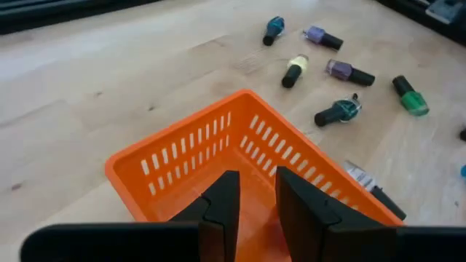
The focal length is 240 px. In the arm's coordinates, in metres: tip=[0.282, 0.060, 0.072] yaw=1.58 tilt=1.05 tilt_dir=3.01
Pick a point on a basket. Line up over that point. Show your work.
Basket: at (237, 137)
Spot straight below the gripper: (221, 228)
Offset right in the image ≈ 0.007 m
Offset up in the image ≈ 0.070 m
Image right, in the arm's axes = (cos(yaw), sin(yaw)) = (cos(1.58), sin(1.58)) = (-0.009, 1.000)
Image up, in the arm's axes = (-sin(yaw), cos(yaw)) = (-1.000, -0.009)
Move = offset right * image right + offset up * image up = 0.007 * (-0.009, 1.000) + 0.070 * (-1.000, -0.009) = (-0.070, 0.006) m
Goal = tip + move = (0.282, 0.060) + (-0.070, 0.006) = (0.212, 0.066) m
Length of the move = sqrt((-0.070)^2 + 0.006^2) = 0.070 m
Lined up to begin with (within 0.02 m)? 0.070 >= 0.02, so no
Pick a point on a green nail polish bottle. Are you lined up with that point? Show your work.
Green nail polish bottle: at (413, 102)
Spot straight below the gripper: (221, 228)
Offset right in the image ≈ 0.235 m
Offset up in the image ≈ 0.164 m
Image right, in the arm's axes = (cos(yaw), sin(yaw)) = (cos(1.58), sin(1.58)) = (-0.009, 1.000)
Image up, in the arm's axes = (-sin(yaw), cos(yaw)) = (-1.000, -0.009)
Move = offset right * image right + offset up * image up = 0.235 * (-0.009, 1.000) + 0.164 * (-1.000, -0.009) = (-0.166, 0.234) m
Goal = tip + move = (0.282, 0.060) + (-0.166, 0.234) = (0.116, 0.294) m
Length of the move = sqrt((-0.166)^2 + 0.234^2) = 0.287 m
Lined up (within 0.02 m)? 0.287 >= 0.02, so no
